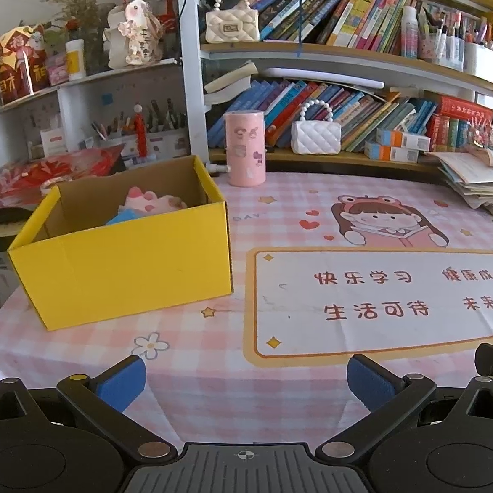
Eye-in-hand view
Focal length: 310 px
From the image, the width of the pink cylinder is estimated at 8.4 centimeters.
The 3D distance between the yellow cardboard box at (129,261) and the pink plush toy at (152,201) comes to 18.1 centimeters.
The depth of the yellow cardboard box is 30.2 centimeters.
